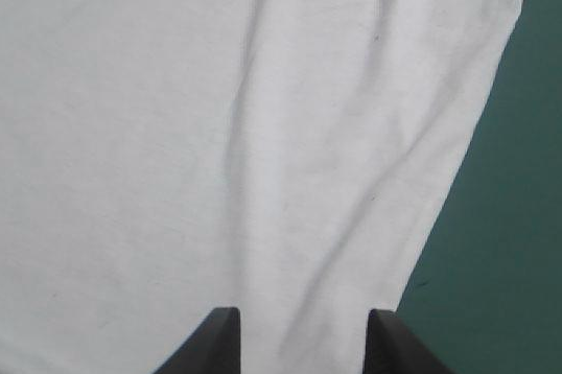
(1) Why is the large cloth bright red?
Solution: The large cloth is white, not red.
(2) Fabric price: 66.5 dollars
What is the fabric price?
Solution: 66.5 dollars
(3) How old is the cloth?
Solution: Can't tell from the photo.
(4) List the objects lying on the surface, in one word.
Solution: Cloth
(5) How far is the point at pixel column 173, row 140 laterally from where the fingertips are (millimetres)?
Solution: Left by 78 millimeters.
